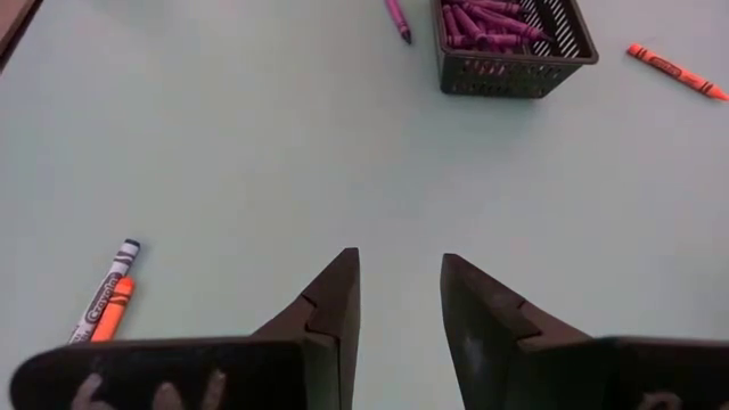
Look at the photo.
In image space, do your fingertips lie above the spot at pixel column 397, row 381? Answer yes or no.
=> yes
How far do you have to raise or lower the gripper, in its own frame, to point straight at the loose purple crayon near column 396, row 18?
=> 4 inches up
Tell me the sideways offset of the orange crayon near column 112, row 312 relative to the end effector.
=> 6 inches to the left
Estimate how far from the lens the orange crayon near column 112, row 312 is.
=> ~8 inches
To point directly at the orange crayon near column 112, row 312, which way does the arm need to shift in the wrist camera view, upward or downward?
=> down
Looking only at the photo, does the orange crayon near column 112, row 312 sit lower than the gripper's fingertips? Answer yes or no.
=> yes
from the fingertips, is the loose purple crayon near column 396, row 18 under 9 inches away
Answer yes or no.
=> no
